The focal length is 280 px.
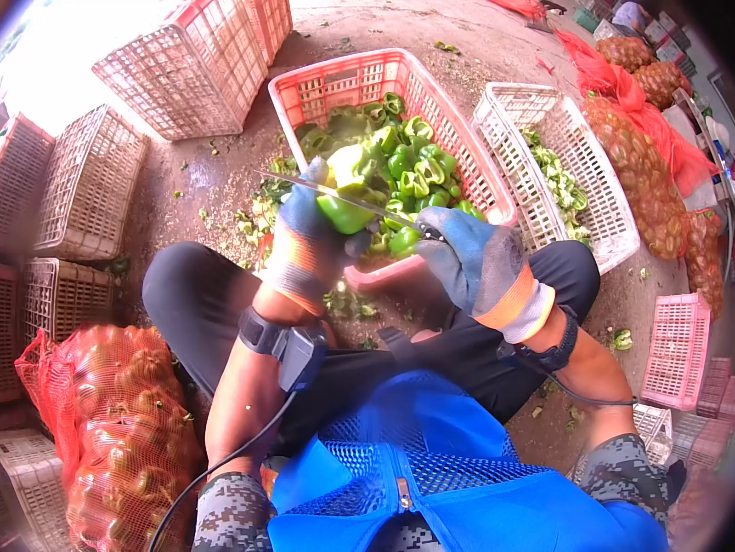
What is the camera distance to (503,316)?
0.24 meters

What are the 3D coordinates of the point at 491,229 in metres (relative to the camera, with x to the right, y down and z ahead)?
(0.112, -0.043, 0.237)

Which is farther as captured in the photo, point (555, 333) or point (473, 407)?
point (473, 407)

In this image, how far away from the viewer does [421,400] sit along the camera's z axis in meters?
0.36

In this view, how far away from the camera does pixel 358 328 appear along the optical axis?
720 millimetres

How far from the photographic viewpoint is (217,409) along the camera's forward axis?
10.12 inches

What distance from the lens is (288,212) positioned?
0.773 feet

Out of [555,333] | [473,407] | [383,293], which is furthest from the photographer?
[383,293]

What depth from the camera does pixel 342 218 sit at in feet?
0.81

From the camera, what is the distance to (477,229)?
23.4 centimetres

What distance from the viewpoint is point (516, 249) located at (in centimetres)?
23.4

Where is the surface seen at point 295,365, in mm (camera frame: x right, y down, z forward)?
(-63, 78, 235)

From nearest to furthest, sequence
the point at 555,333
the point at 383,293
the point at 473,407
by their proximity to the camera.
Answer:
the point at 555,333
the point at 473,407
the point at 383,293

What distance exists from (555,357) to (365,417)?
25.5cm

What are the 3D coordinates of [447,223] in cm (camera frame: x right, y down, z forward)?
(6.8, -4.5, 23.2)

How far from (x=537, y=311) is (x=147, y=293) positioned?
1.391 feet

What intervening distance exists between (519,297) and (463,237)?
7.8 centimetres

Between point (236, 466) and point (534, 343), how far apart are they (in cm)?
33.9

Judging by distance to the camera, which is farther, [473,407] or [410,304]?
[410,304]

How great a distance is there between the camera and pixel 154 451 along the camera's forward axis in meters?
0.37

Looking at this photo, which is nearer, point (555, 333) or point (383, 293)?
point (555, 333)

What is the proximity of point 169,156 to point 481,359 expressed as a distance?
1082 millimetres

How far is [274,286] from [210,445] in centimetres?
22.2
